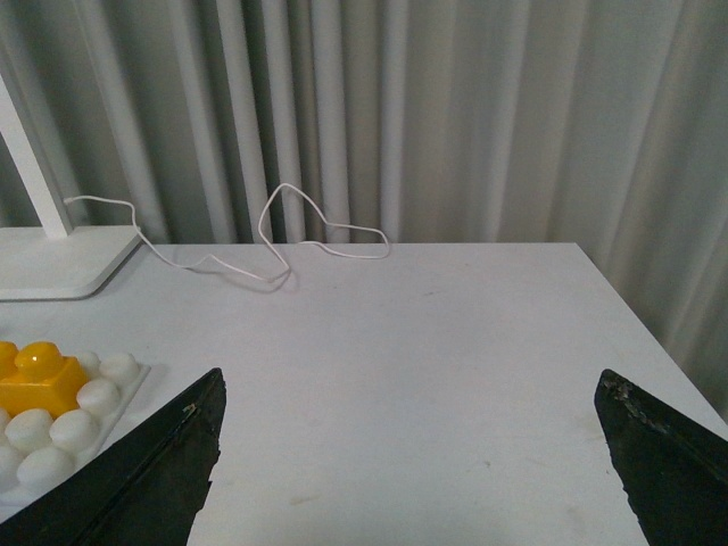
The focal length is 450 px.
Find the depth of pixel (40, 143).
Options: 0.27 m | 0.54 m | 0.13 m
-> 0.54 m
Quick one: pixel (509, 455) or pixel (460, 236), which is farther out from the camera?
Options: pixel (509, 455) | pixel (460, 236)
-> pixel (460, 236)
How far is pixel (67, 200) from where the picture was taken?
Options: 0.59 m | 1.00 m
-> 0.59 m
